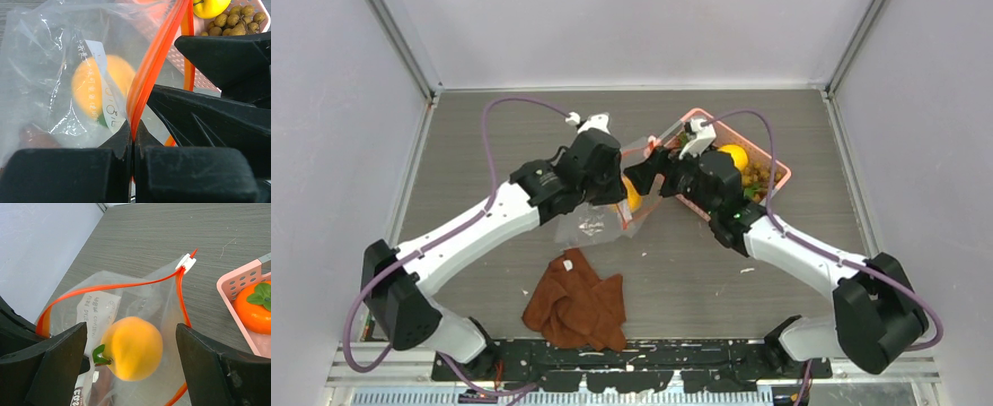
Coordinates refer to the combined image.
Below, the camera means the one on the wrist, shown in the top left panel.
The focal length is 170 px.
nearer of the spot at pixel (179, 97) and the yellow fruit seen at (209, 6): the spot at pixel (179, 97)
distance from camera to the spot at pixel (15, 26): 266 millimetres
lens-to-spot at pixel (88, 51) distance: 310 millimetres
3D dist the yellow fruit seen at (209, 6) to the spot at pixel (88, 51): 259 millimetres
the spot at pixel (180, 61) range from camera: 337 millimetres
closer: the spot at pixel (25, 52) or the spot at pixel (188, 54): the spot at pixel (188, 54)
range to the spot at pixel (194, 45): 165 millimetres
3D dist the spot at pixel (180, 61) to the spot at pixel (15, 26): 297 millimetres
